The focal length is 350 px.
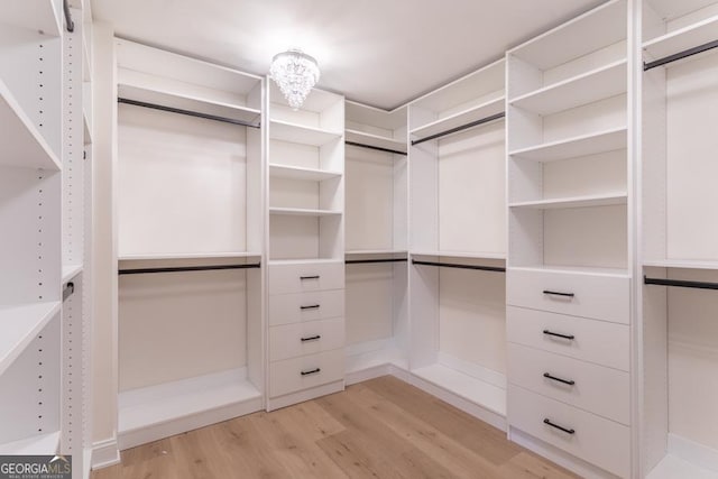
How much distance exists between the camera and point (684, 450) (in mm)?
1802

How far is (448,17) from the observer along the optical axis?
195 cm

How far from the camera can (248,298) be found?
2.78 meters

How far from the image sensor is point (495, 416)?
2.29 metres

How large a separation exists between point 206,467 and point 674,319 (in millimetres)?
2598

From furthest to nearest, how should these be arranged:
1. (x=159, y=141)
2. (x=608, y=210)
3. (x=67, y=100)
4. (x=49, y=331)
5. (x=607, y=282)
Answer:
(x=159, y=141) > (x=608, y=210) > (x=607, y=282) > (x=67, y=100) > (x=49, y=331)

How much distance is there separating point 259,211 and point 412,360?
1.76 metres

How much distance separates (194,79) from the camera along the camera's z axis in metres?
2.51

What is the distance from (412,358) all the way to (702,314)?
1.88m

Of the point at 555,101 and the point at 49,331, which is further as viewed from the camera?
the point at 555,101

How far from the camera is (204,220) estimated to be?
263cm

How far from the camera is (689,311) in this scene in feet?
5.90

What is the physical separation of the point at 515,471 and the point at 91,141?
9.15 ft

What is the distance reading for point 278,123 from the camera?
2574mm

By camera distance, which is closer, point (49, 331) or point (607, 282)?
point (49, 331)

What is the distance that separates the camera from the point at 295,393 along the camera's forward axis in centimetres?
260

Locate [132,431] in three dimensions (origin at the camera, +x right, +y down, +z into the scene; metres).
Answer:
(-1.32, 1.12, 2.06)

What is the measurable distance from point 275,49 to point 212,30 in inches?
14.9

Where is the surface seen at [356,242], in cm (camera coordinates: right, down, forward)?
(-3, 3, 331)

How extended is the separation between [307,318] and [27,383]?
183cm

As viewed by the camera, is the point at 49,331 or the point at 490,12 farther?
the point at 490,12

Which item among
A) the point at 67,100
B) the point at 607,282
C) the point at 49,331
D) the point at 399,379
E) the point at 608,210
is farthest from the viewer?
the point at 399,379

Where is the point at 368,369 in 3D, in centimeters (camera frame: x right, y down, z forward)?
(8, 112, 304)
